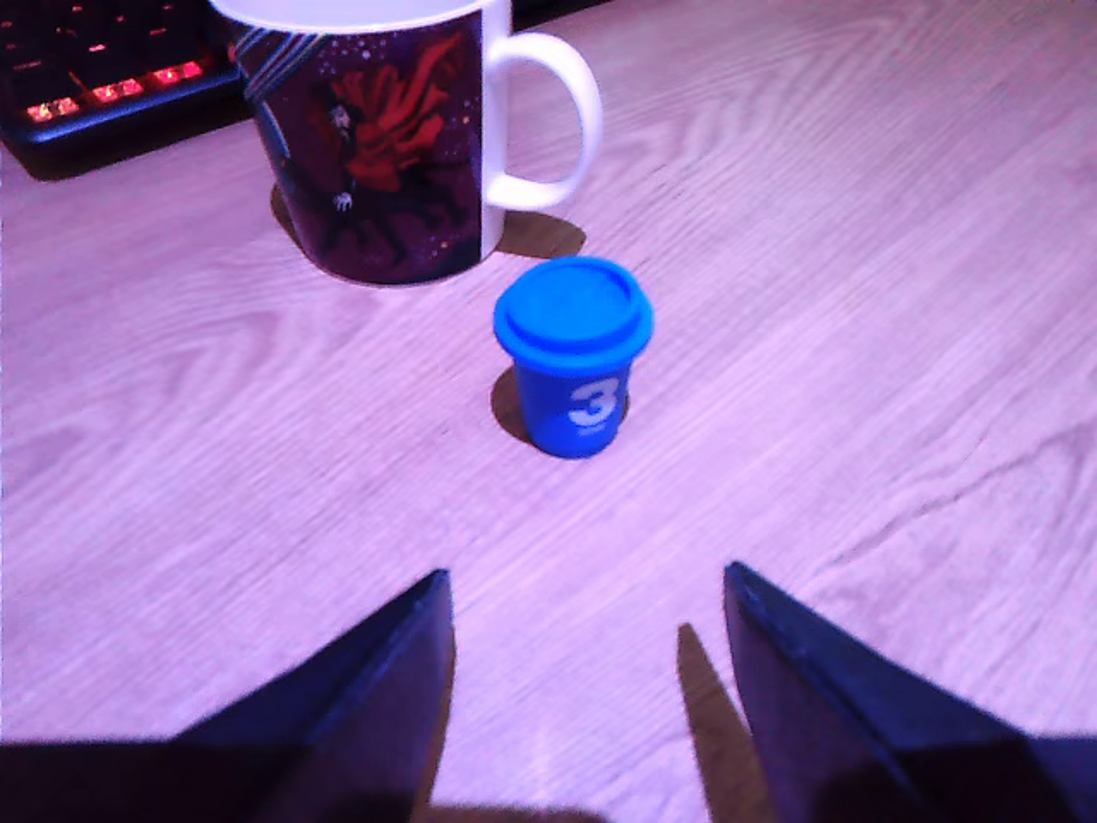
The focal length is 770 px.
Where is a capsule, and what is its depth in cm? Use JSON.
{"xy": [573, 354], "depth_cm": 16.8}
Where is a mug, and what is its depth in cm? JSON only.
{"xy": [384, 146], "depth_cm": 21.1}
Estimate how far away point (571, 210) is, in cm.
28.0
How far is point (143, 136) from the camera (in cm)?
32.0
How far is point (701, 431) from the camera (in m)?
0.20
